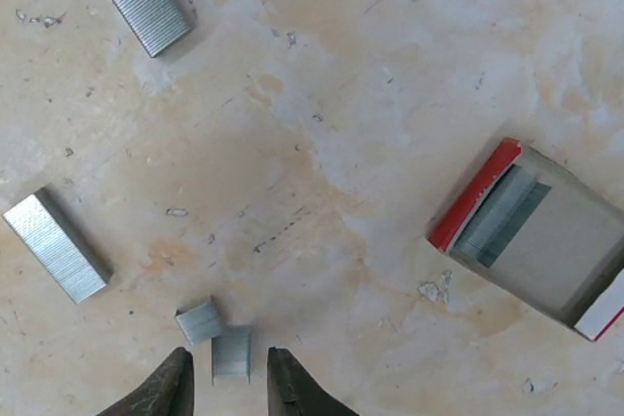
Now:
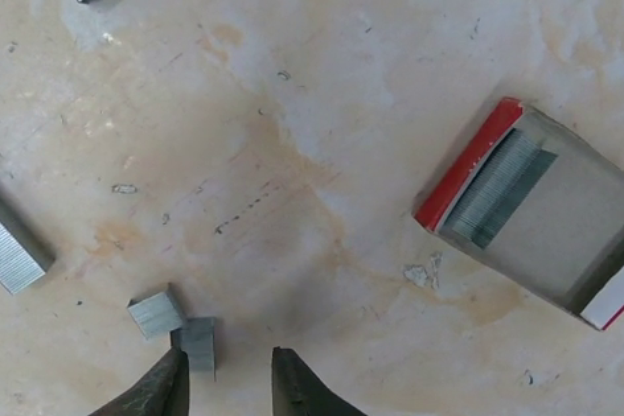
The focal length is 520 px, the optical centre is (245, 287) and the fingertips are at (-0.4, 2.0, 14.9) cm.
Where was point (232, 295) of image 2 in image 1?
[266, 306]
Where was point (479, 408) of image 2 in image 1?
[485, 413]
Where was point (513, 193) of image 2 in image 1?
[513, 219]
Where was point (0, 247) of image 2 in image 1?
[68, 262]
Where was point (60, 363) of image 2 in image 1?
[109, 367]
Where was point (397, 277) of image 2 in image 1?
[412, 293]
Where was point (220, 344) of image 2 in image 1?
[254, 350]
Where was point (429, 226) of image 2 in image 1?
[440, 247]
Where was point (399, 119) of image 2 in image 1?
[415, 155]
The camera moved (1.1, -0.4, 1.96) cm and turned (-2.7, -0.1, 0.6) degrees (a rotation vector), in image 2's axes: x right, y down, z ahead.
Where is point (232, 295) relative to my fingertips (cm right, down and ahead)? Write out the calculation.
Match in image 1: (266, 306)
Lens distortion: small
Corrected for the turn = (266, 306) rotated by (2.7, 0.1, -0.6) degrees = (267, 281)
Shift in x = 267 - 232 = 35 px
Pixels from centre = 267 - 245 = 22 px
Depth = (focal length · move right - pixels from centre · move ahead) / shift = (520 · 1.1 - 22 · 1.96) / 35 = (572 - 43.12) / 35 = 528.88 / 35 = 15.1 cm
Right of the camera = (x - centre x) · depth / focal length = (232 - 245) · 15.1 / 520 = -0.4 cm
Down from the camera = (y - centre y) · depth / focal length = (295 - 287) · 15.1 / 520 = 0.2 cm
From the fingertips = (right, down, depth) - fingertips = (-0.4, 0.2, 15.1) - (-0.4, 2.0, 14.9) = (0.0, -1.8, 0.2) cm
If I closed now, would that point be between the fingertips? maybe
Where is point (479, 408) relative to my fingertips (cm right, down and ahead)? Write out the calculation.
Match in image 1: (485, 413)
Lens distortion: small
Corrected for the turn = (485, 413) rotated by (2.7, 0.1, -0.6) degrees = (485, 385)
Shift in y = 385 - 408 = -23 px
Pixels from centre = 385 - 287 = 98 px
Depth = (focal length · move down - pixels from centre · move ahead) / shift = (520 · (-0.4) - 98 · 1.96) / (-23) = (-208 - 192.08) / (-23) = -400.08 / (-23) = 17.4 cm
Right of the camera = (x - centre x) · depth / focal length = (479 - 245) · 17.4 / 520 = 7.8 cm
Down from the camera = (y - centre y) · depth / focal length = (408 - 287) · 17.4 / 520 = 4.0 cm
From the fingertips = (right, down, depth) - fingertips = (7.8, 4.0, 17.4) - (-0.4, 2.0, 14.9) = (8.2, 2.0, 2.5) cm
If I closed now, would that point be between the fingertips? no
